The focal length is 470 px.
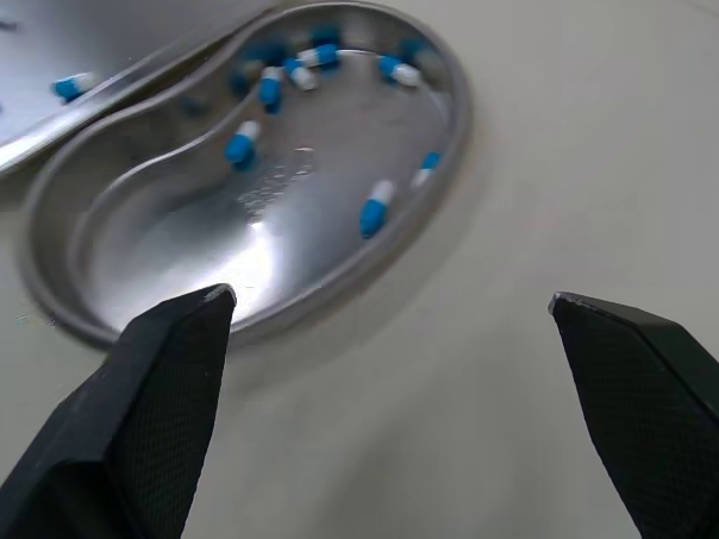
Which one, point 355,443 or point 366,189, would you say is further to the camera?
point 366,189

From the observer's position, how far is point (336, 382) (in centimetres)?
14.8

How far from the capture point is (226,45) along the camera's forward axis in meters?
0.194

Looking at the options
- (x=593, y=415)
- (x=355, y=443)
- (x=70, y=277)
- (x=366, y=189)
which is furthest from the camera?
(x=366, y=189)

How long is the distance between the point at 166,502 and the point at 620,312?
0.258 ft

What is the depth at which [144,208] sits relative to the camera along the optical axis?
0.182 metres

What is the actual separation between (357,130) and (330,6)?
0.183 feet

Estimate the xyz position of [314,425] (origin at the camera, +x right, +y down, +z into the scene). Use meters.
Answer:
(-0.014, 0.047, 0.140)

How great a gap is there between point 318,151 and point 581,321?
0.137 m

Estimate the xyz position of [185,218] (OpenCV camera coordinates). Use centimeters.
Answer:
(-6.8, -2.0, 18.1)

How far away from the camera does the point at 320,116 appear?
0.204m

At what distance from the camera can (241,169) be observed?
0.190 meters

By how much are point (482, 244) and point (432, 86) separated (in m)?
0.080

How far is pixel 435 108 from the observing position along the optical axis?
20.1 centimetres

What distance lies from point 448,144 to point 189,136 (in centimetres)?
10.7

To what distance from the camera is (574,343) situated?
0.093 m

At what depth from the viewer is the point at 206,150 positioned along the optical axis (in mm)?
193

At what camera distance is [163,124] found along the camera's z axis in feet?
0.613

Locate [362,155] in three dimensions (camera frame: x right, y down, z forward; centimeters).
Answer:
(0.1, -4.8, 19.4)

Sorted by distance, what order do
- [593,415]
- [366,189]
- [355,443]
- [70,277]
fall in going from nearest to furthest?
[593,415], [355,443], [70,277], [366,189]

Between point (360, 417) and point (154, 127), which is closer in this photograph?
point (360, 417)

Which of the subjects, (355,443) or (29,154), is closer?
(355,443)
